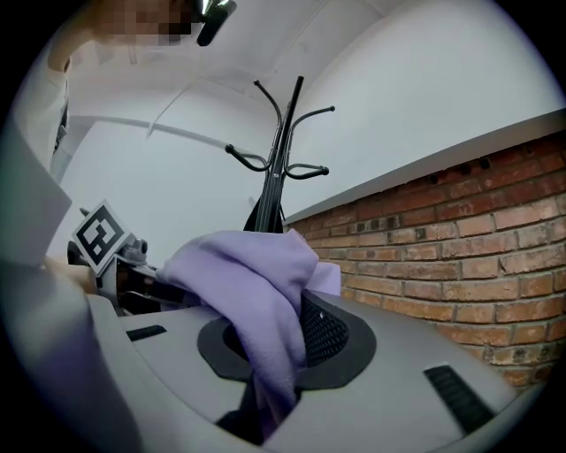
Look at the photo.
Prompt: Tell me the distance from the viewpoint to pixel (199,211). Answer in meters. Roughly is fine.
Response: Roughly 1.01 meters.

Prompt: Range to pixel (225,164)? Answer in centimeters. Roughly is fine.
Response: Roughly 116 centimeters.

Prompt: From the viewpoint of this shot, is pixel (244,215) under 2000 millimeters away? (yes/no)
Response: Yes.

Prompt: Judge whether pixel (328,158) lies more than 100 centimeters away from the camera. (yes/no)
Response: No.

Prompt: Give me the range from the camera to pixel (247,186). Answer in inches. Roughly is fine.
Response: Roughly 49 inches.

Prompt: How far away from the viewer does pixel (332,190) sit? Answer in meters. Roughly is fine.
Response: Roughly 0.54 meters.

